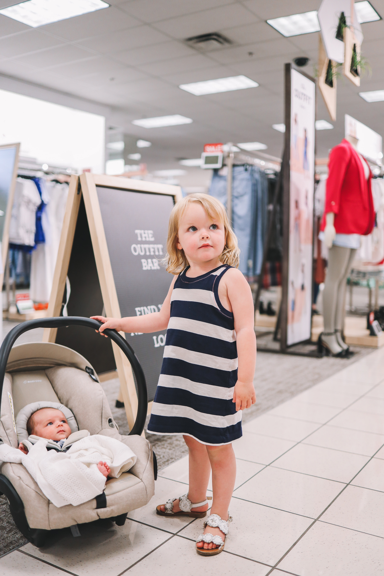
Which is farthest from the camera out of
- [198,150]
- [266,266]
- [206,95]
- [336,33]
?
[198,150]

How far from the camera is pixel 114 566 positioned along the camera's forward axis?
147 centimetres

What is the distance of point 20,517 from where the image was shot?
4.55 feet

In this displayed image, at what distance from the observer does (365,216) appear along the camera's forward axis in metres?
4.22

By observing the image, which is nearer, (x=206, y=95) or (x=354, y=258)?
(x=354, y=258)

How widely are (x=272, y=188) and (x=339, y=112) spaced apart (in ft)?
14.9

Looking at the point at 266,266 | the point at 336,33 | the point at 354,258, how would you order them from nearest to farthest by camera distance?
the point at 336,33 → the point at 354,258 → the point at 266,266

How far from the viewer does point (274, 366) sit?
412 centimetres

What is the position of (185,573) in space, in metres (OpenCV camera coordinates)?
(-0.02, 0.84, 1.44)

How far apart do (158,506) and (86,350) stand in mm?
1052

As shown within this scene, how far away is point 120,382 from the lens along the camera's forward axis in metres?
2.13

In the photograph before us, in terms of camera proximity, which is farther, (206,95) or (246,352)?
(206,95)

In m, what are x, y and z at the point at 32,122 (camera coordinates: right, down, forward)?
(-2.48, -2.58, 7.65)

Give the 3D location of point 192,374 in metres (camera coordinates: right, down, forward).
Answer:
(0.00, 0.28, 1.58)

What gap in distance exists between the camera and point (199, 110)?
9266mm

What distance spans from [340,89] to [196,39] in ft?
9.30

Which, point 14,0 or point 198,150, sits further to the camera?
point 198,150

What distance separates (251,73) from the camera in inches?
282

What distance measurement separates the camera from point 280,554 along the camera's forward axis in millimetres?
1538

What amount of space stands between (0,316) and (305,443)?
1.77 metres

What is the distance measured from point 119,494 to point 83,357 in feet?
3.51

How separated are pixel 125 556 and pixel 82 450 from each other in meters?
0.35

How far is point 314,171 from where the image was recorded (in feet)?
15.8
